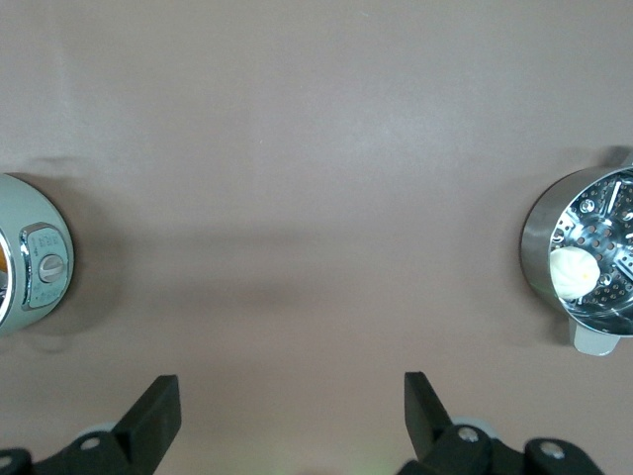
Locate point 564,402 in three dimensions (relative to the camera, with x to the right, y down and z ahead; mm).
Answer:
(410, 273, 634)

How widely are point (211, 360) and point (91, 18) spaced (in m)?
0.558

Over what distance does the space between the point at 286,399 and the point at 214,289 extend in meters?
0.224

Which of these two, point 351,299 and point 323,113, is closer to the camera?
point 323,113

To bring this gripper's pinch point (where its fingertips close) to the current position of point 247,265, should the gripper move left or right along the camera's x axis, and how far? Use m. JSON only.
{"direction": "left", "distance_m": 0.103}

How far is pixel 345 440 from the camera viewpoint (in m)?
0.657

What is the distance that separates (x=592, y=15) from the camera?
53.7 centimetres

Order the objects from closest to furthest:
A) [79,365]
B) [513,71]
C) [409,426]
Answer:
[409,426] → [513,71] → [79,365]

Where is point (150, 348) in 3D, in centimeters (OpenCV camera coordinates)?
(-28.3, 18.5, 64.1)

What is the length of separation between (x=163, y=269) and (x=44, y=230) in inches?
6.79

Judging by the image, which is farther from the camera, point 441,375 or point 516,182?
point 441,375

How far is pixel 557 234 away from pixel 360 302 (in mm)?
324

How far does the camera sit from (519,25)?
0.542 meters

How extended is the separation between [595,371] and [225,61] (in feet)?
2.515

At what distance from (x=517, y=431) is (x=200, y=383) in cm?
54.6

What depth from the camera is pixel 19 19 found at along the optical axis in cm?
56.2

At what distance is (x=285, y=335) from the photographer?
0.630 metres

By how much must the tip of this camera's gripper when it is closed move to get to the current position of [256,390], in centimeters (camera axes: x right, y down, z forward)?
(-9.5, 19.7, 48.4)

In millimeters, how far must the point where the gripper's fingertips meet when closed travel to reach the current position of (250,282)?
464

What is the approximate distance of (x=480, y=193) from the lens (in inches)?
22.94

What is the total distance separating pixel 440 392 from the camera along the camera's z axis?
2.092ft

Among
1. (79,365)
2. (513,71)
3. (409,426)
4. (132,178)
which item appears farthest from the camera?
(79,365)

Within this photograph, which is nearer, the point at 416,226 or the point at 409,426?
the point at 409,426

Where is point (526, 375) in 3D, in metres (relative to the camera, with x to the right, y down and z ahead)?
(0.344, 0.226, 0.628)

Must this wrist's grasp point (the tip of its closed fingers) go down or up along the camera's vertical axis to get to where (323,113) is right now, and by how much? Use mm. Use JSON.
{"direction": "up", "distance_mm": 247}

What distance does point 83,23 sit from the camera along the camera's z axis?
56.0 centimetres

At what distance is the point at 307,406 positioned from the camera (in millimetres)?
649
